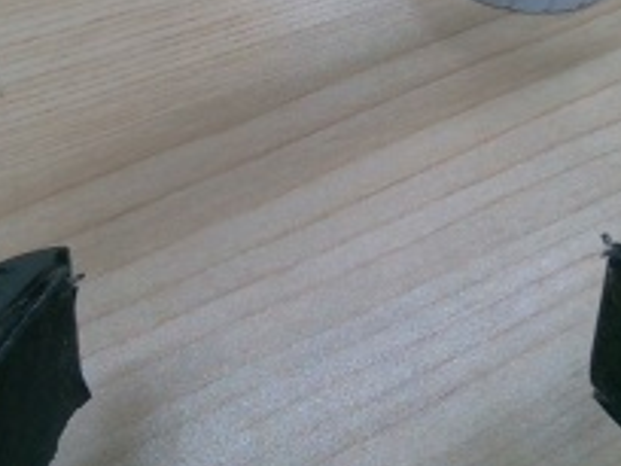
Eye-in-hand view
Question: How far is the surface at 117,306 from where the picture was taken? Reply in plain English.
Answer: About 12.6 cm from the camera.

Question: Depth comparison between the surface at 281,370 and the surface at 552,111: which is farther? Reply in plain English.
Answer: The surface at 552,111 is farther.

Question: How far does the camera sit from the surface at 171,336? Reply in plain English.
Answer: Close to 12.4 cm.

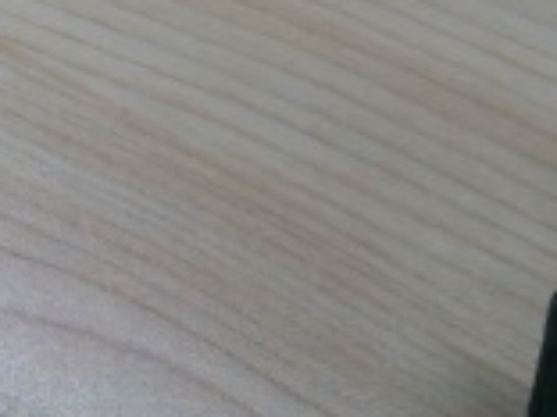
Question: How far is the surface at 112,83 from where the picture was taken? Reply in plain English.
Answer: About 12.4 cm from the camera.

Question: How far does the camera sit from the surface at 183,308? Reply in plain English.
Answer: Close to 10.5 cm.

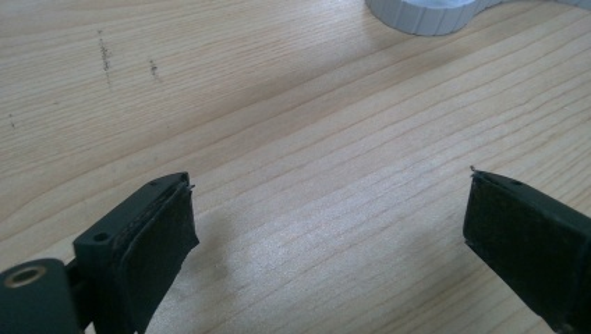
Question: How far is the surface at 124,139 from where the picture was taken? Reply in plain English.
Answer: About 12.7 cm from the camera.

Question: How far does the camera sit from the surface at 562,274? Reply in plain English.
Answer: Close to 6.3 cm.

